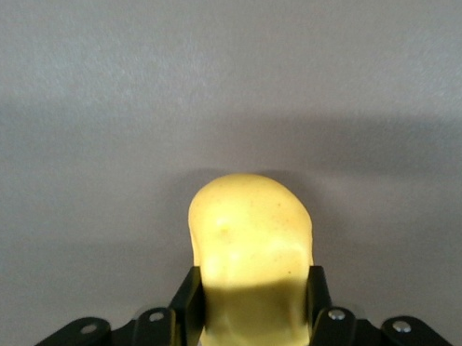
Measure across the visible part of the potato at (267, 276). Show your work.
Physical size ≈ 4.3 cm
Endpoints: (202, 283), (307, 272)
Size in pixels = √((307 - 202)² + (283 - 272)²) = 106 px
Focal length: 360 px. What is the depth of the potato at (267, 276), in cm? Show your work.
Distance = focal length × physical size / size in pixels = 360 × 4.3 / 106 = 14.6 cm
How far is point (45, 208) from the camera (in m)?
0.17
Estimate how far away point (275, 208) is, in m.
0.15
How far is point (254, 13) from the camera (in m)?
0.16
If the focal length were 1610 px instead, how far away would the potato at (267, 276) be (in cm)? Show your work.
Distance = focal length × physical size / size in pixels = 1610 × 4.3 / 106 = 65.3 cm
